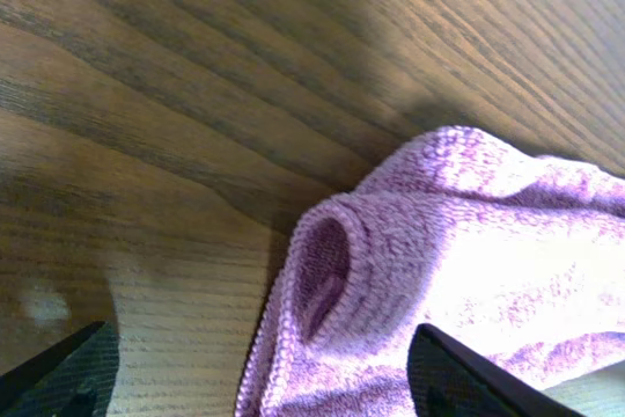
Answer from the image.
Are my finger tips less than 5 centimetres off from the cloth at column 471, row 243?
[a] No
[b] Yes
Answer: a
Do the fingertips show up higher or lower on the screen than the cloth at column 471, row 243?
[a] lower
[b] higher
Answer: a
